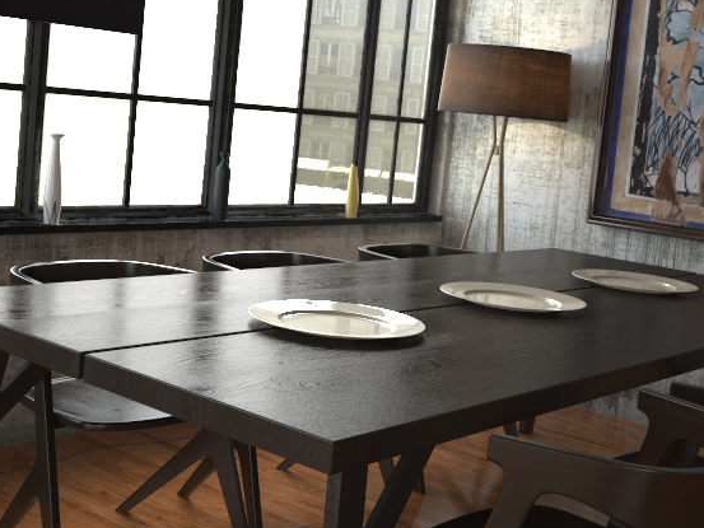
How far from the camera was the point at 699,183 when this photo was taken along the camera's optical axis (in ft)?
20.4

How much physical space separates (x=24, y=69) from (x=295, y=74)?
5.78ft

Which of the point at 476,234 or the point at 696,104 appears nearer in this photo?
the point at 696,104

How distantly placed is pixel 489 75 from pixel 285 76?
1.12 meters

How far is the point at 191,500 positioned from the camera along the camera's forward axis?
4.62 meters

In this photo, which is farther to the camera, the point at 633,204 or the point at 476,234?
the point at 476,234

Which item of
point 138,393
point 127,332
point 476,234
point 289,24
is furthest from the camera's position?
point 476,234

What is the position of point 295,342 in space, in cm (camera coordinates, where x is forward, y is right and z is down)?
(308, -15, 21)

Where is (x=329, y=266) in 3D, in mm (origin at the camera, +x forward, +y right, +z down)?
(4565, -93, 9)

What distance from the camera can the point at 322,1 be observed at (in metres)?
6.30

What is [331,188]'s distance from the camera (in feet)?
21.7

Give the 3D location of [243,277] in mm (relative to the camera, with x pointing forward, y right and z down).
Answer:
(4071, -391, 50)

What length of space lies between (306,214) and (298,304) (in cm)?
291

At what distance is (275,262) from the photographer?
16.2 ft

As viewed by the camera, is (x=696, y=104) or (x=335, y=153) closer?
(x=696, y=104)

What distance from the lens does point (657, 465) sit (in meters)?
2.97

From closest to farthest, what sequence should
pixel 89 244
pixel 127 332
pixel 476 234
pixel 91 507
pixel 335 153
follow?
pixel 127 332 → pixel 91 507 → pixel 89 244 → pixel 335 153 → pixel 476 234

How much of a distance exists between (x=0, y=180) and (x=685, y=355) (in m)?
2.98

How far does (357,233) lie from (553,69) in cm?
148

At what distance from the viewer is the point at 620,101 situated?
6.47 m

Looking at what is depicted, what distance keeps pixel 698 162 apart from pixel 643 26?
838 millimetres

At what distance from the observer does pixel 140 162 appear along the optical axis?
216 inches

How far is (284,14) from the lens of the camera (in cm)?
608
